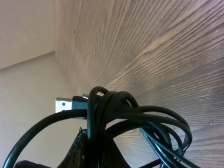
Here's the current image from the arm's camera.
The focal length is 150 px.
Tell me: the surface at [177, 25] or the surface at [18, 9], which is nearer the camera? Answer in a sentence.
When the surface at [177, 25] and the surface at [18, 9] are compared by distance to the camera, the closer is the surface at [177, 25].

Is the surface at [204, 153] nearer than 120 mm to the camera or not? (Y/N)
N

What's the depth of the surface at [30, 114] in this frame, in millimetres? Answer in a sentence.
The photo places the surface at [30, 114] at a depth of 785 mm.

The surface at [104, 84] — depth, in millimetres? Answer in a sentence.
From where the picture was taken, the surface at [104, 84] is about 512 mm away.

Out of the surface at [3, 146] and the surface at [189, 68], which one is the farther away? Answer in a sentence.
Of the surface at [3, 146] and the surface at [189, 68], the one with the larger depth is the surface at [3, 146].

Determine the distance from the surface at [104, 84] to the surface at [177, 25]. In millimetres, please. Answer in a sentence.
The vector from the surface at [104, 84] to the surface at [177, 25] has a length of 327 mm.

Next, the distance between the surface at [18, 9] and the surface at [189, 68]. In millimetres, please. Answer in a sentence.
The vector from the surface at [18, 9] to the surface at [189, 68] has a length of 564 mm.

